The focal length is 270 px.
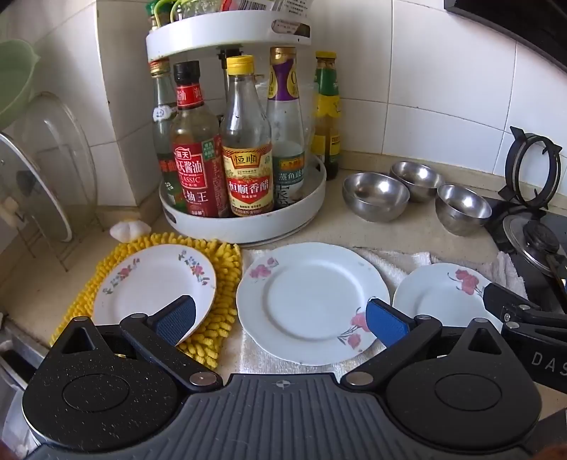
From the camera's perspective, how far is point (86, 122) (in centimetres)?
31.0

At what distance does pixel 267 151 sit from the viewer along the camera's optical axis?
308 millimetres

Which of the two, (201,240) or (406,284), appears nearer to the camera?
(406,284)

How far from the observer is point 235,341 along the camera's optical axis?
26.4cm

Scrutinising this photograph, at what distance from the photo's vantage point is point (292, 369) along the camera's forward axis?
23.2 cm

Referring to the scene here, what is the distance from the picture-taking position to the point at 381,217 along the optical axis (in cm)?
39.3

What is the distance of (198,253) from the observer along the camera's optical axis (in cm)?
33.2

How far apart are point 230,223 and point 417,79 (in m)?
0.476

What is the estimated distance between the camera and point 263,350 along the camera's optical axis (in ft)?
0.820

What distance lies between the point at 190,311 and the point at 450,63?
626mm

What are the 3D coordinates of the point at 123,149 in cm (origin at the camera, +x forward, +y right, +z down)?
(35.2, -25.3, -14.5)

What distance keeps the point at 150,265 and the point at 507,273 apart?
53.4cm

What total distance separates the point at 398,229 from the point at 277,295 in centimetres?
23.5

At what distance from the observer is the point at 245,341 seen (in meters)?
0.259

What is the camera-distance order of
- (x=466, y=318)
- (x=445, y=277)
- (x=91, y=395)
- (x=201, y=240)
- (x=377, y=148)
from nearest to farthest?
(x=91, y=395) → (x=466, y=318) → (x=445, y=277) → (x=201, y=240) → (x=377, y=148)

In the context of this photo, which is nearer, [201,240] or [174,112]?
[174,112]

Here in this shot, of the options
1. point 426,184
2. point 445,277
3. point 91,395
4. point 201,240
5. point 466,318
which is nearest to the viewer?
point 91,395

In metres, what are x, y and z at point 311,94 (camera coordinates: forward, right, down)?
(0.374, 0.046, -0.230)

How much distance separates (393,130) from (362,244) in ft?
0.998

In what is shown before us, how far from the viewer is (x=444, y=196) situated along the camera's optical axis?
40.5cm

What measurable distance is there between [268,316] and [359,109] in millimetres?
457

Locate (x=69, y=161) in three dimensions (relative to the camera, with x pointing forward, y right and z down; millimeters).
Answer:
(312, -343, -127)

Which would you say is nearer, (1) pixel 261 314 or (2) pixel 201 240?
(1) pixel 261 314
